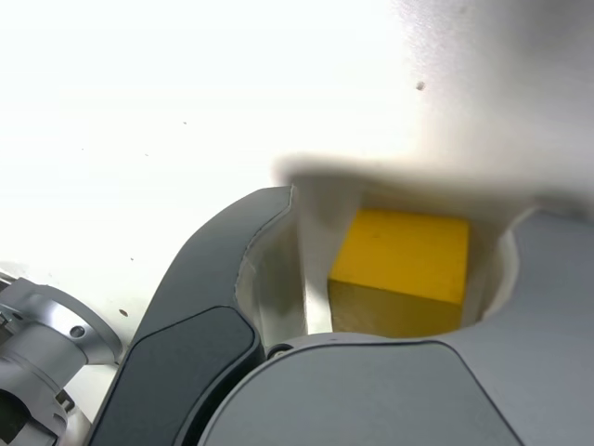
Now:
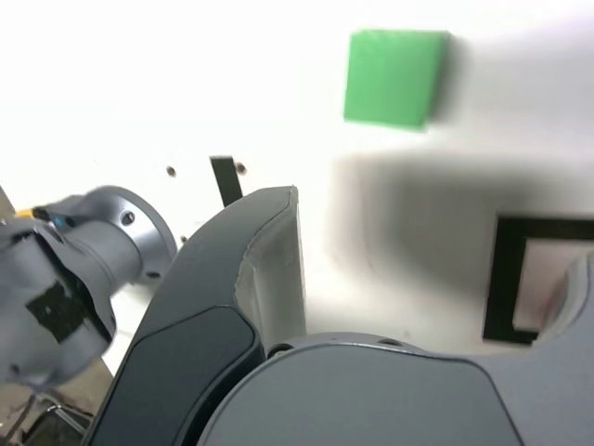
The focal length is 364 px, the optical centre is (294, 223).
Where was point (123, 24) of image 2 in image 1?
[87, 220]
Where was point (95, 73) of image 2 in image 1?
[53, 229]
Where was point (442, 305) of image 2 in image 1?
out of view
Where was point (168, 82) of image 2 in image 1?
[128, 271]
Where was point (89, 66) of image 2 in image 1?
[48, 223]
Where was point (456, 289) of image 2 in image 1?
out of view
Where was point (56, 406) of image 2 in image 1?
out of view
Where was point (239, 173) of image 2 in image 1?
hidden
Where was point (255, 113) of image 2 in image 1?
hidden
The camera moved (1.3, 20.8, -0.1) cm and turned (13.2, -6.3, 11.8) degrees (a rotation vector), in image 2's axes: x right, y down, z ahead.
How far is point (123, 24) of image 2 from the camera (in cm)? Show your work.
In image 1: (87, 220)
Lens distortion: small
Corrected for the turn = (87, 220) rotated by (-13.2, 6.3, -11.8) degrees = (143, 341)
Parallax in y = 341 - 24 = 317 px
Pixels from centre = 341 - 223 = 118 px
Depth = (focal length · move down - pixels from centre · move ahead) / parallax = (364 · 20.8 - 118 · (-0.1)) / 317 = (7571.2 - (-11.8)) / 317 = 7583 / 317 = 23.9 cm
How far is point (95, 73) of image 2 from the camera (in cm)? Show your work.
In image 1: (53, 229)
Lens distortion: small
Corrected for the turn = (53, 229) rotated by (-13.2, 6.3, -11.8) degrees = (112, 356)
Parallax in y = 356 - 73 = 283 px
Pixels from centre = 356 - 223 = 133 px
Depth = (focal length · move down - pixels from centre · move ahead) / parallax = (364 · 20.8 - 133 · (-0.1)) / 283 = (7571.2 - (-13.3)) / 283 = 7584.5 / 283 = 26.8 cm
